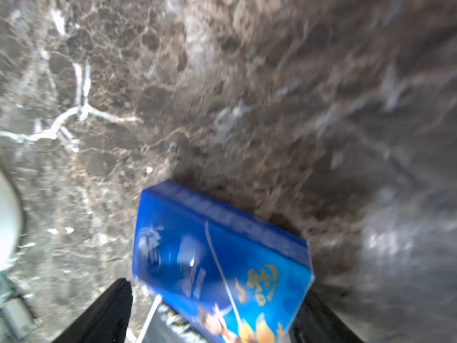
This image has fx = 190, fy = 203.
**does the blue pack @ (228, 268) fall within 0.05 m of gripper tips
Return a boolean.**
true

